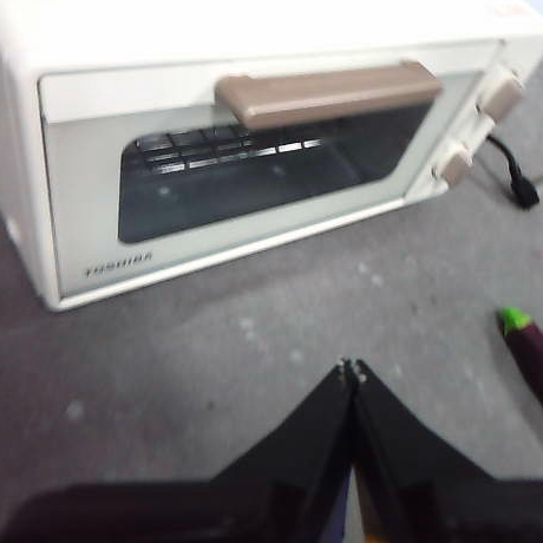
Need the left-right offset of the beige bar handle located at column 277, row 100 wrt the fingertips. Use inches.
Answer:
Best guess: 1.4 inches left.
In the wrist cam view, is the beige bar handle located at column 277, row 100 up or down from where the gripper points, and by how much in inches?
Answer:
2.2 inches up.
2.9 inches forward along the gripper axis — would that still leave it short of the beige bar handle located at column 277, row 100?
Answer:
Yes.
